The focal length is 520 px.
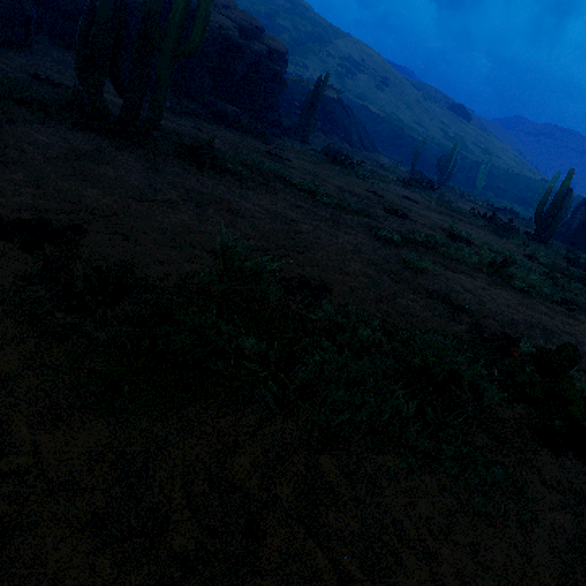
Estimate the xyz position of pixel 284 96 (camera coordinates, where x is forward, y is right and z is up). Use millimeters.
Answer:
(36389, -513, 13853)

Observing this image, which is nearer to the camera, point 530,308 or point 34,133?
point 34,133

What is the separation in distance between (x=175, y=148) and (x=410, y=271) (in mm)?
5410

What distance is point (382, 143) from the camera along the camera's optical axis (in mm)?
62192

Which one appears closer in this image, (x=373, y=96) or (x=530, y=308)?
(x=530, y=308)

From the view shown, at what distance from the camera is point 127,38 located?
63.6 feet

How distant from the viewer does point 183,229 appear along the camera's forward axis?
529 centimetres

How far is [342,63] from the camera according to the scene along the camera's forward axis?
238 ft

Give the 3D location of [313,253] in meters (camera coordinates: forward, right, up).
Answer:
(6.16, 0.26, 0.48)

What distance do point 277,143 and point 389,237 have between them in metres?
11.7

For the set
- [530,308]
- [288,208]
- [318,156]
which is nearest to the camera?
[530,308]

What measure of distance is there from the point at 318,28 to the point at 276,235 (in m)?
81.0

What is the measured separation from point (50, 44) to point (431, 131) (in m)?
62.8

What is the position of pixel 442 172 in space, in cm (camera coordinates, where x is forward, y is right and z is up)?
(3999, 1201, 968)

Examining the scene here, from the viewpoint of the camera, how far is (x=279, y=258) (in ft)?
17.8

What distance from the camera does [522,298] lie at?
316 inches

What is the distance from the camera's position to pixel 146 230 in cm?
482

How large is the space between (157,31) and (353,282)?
19.6 feet

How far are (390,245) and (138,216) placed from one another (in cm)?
444

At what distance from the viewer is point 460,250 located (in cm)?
1019

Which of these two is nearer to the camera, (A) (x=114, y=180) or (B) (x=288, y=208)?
(A) (x=114, y=180)

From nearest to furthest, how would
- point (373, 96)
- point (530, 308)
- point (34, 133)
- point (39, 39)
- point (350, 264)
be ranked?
point (350, 264), point (34, 133), point (530, 308), point (39, 39), point (373, 96)

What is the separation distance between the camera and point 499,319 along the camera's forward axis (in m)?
6.14
